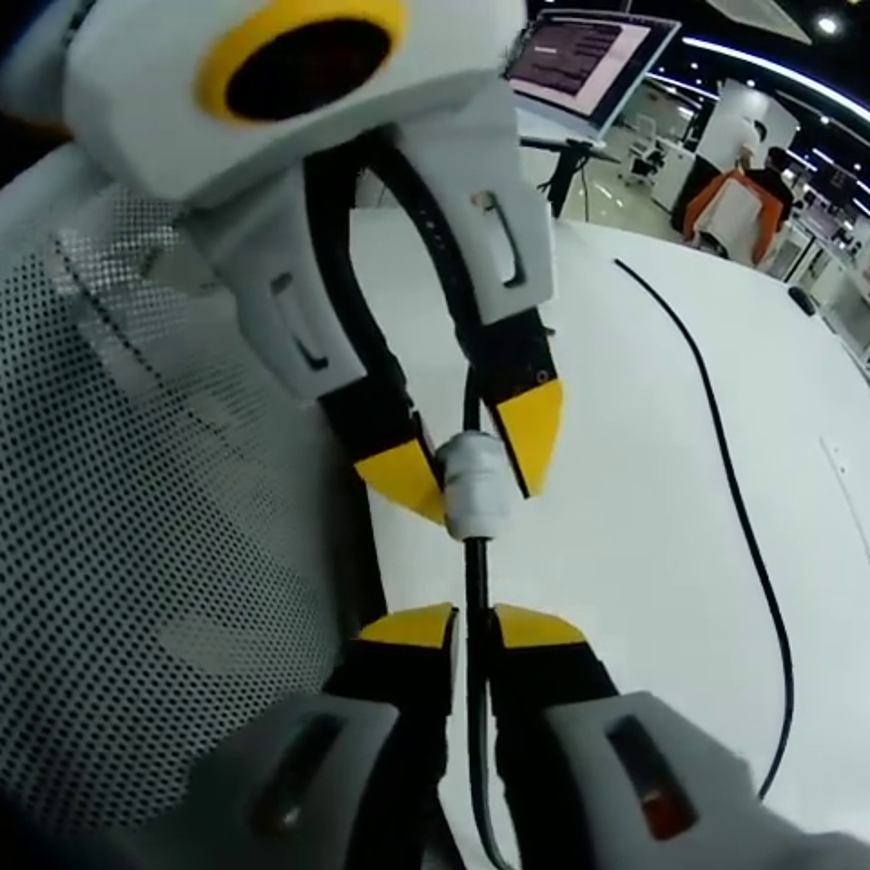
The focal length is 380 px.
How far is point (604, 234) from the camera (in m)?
0.538
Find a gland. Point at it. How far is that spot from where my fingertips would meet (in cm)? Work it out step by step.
Where the fingertips would meet: pixel (492, 615), depth ≈ 12.5 cm
Gland: pixel (470, 486), depth ≈ 11.3 cm
Ahead = object depth − fingertip depth = 11.3 − 12.5 = -1.2 cm
Right of the fingertips ≈ -0.7 cm
Down from the fingertips ≈ -4.8 cm
Distance = √(ahead² + right² + down²) = √((-1.2)² + (-0.7)² + (-4.8)²) = 5.0 cm
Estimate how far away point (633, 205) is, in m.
3.280
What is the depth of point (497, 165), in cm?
7.4
